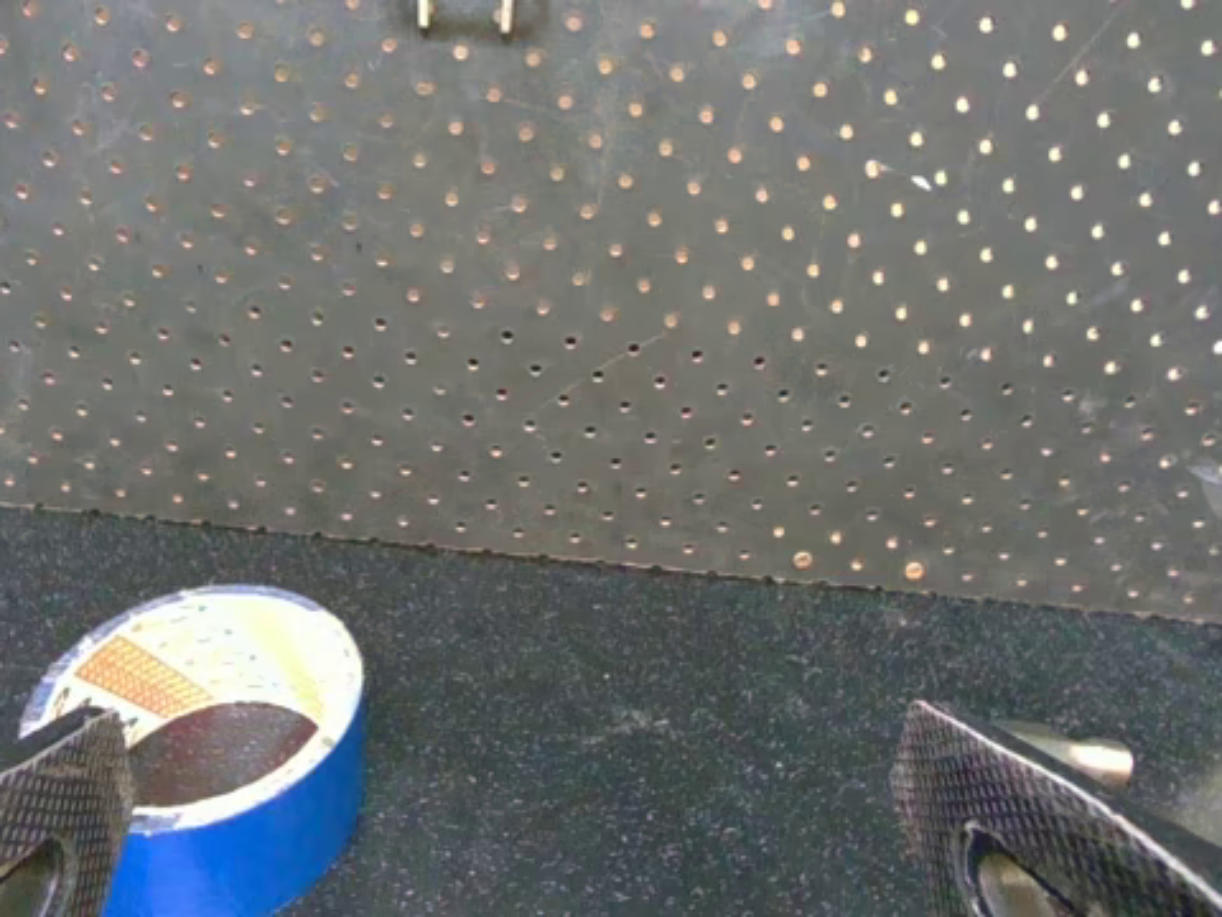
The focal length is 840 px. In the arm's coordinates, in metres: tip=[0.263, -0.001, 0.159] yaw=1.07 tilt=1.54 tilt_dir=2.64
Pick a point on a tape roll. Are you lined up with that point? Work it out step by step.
Tape roll: pixel (202, 739)
Going straight down, the gripper lands: below the image
Error right in the image: about -0.093 m
Error up in the image: about 0.122 m
Image right, in the arm's axes = (cos(yaw), sin(yaw)) = (cos(1.07), sin(1.07)) = (0.480, 0.877)
Image up, in the arm's axes = (-sin(yaw), cos(yaw)) = (-0.877, 0.480)
Move = error right * image right + error up * image up = -0.093 * (0.480, 0.877) + 0.122 * (-0.877, 0.480) = (-0.152, -0.023) m
Goal = tip + move = (0.263, -0.001) + (-0.152, -0.023) = (0.111, -0.024) m
Length of the move = sqrt((-0.152)^2 + (-0.023)^2) = 0.154 m
Lined up (within 0.02 m)? 0.154 >= 0.02, so no
